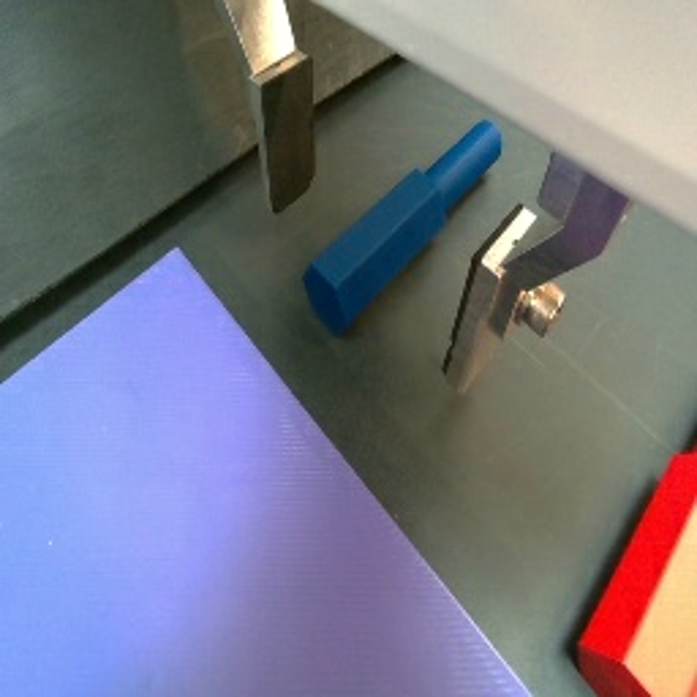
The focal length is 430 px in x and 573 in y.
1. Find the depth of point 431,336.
In this image, the depth of point 431,336 is roughly 0.153 metres.
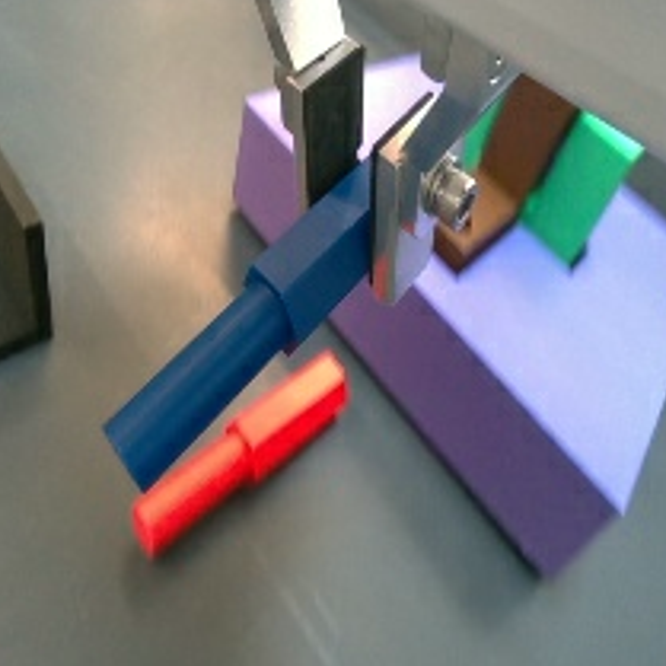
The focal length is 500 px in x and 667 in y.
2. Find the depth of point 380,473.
In this image, the depth of point 380,473 is roughly 0.233 metres.
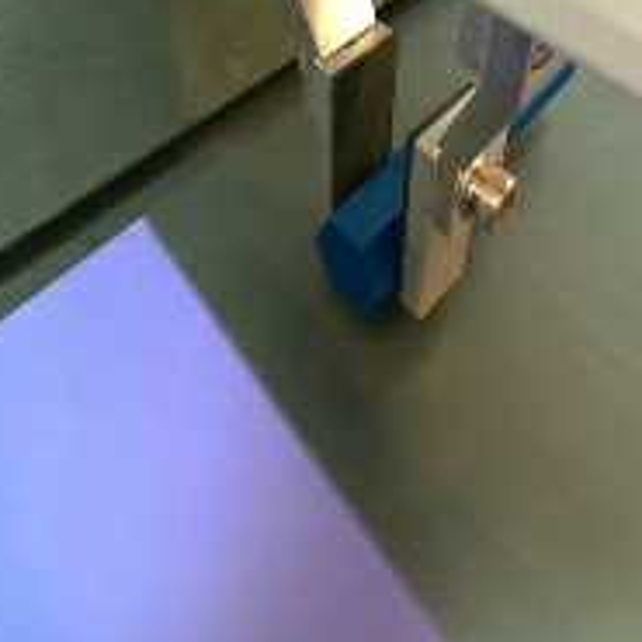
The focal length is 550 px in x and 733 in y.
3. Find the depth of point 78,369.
In this image, the depth of point 78,369 is roughly 0.083 metres.
